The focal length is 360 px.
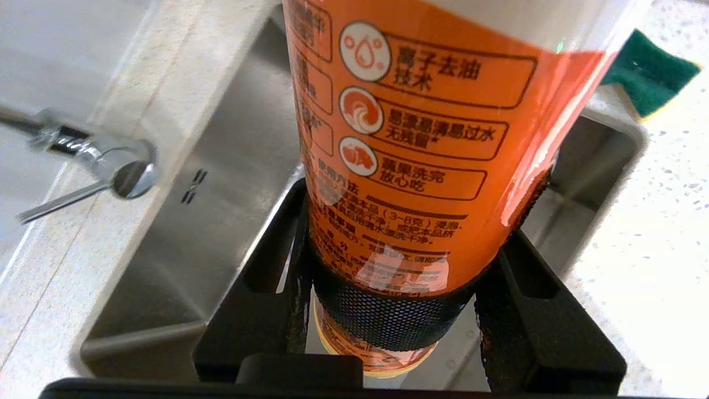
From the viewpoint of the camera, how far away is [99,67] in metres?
0.395

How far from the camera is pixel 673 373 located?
23.5cm

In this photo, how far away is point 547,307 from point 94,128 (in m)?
0.442

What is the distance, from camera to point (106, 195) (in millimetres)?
453

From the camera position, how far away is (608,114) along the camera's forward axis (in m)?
0.278

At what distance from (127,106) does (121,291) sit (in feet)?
0.752

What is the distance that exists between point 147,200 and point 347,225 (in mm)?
439

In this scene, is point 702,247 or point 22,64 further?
point 22,64

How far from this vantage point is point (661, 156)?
26.3 cm

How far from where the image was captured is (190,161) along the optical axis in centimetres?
43.3

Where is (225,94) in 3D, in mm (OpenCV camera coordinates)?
(-152, -129, 421)

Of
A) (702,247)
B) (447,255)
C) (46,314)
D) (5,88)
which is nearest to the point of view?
(447,255)

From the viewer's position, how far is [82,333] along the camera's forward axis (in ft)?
1.416

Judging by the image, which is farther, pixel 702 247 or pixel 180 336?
pixel 180 336

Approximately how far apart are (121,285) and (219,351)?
0.472 meters

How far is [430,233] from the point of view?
2.44 inches

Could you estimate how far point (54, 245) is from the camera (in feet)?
1.481

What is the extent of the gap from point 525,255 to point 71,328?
53.9 centimetres

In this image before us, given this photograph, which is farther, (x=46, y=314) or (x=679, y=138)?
(x=46, y=314)

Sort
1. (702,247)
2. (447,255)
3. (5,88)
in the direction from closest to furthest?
(447,255), (702,247), (5,88)

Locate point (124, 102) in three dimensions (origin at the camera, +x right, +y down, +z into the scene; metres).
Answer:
(-0.279, -0.123, 0.430)

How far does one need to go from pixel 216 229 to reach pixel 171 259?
0.237ft

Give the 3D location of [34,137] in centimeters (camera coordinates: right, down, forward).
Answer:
(-29.6, -6.2, 32.9)
